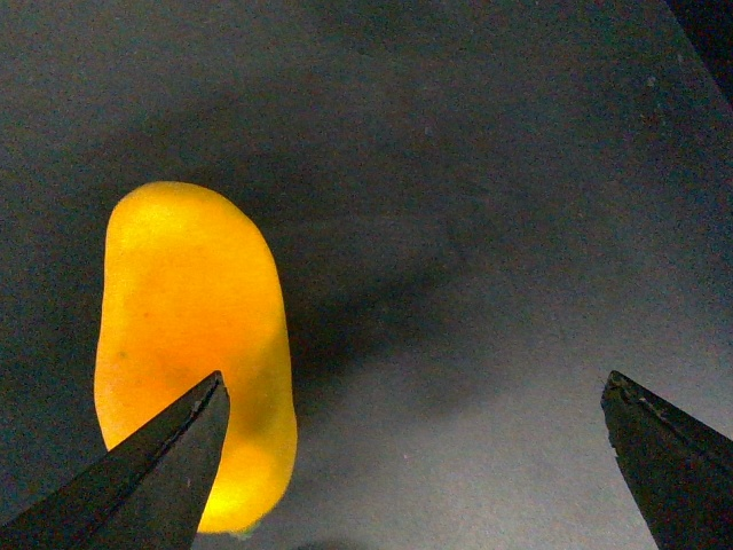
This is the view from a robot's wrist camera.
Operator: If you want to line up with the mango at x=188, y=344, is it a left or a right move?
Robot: left
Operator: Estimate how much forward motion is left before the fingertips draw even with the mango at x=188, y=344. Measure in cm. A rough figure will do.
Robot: about 3 centimetres
